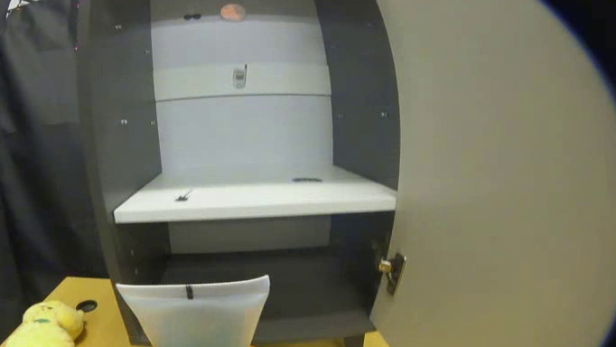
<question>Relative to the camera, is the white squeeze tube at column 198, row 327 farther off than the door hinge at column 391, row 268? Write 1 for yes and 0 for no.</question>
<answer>0</answer>
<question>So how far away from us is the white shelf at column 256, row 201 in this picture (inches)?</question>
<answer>12.4 inches</answer>
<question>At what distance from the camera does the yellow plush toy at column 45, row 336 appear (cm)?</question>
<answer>24.2 centimeters</answer>
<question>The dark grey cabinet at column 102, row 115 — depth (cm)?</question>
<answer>25.5 centimeters</answer>
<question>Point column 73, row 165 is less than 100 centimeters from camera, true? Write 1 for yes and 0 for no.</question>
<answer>1</answer>
